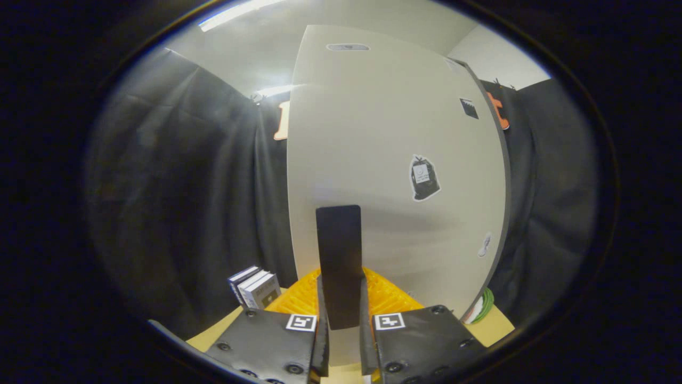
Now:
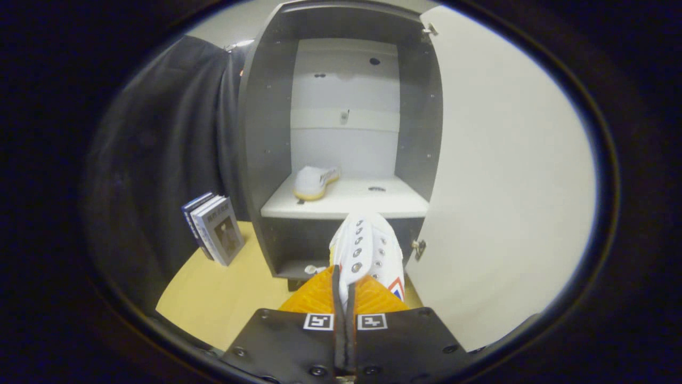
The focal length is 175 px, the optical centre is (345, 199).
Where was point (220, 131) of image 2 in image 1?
[259, 202]
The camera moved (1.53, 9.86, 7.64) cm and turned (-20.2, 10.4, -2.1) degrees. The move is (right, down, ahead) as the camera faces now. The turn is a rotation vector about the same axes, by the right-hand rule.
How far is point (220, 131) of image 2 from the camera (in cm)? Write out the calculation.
Same point in image 1: (259, 202)
Lens distortion: too large to triangulate
Depth by eye ~ 60.8 cm
